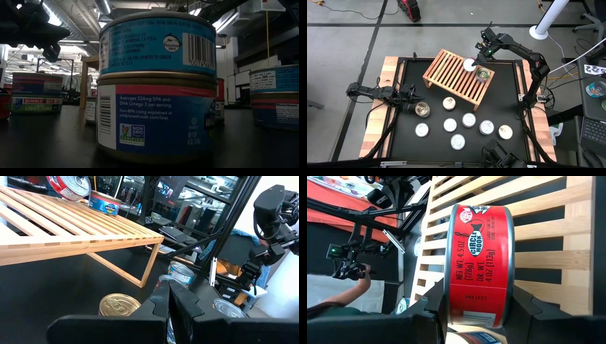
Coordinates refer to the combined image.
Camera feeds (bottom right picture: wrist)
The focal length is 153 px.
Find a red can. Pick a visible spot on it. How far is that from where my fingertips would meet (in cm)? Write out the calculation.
Where the fingertips would meet: pixel (470, 285), depth ~ 10.9 cm
Red can: pixel (477, 265), depth ~ 7.8 cm
Forward = object depth - fingertip depth = 7.8 - 10.9 = -3.1 cm
Right of the fingertips ~ 0.1 cm
Down from the fingertips ~ -1.6 cm
Total distance = sqrt(forward**2 + right**2 + down**2) = sqrt((-3.1)**2 + 0.1**2 + (-1.6)**2) = 3.5 cm
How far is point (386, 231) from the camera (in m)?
0.78
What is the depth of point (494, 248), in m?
0.08
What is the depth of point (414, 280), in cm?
29.1
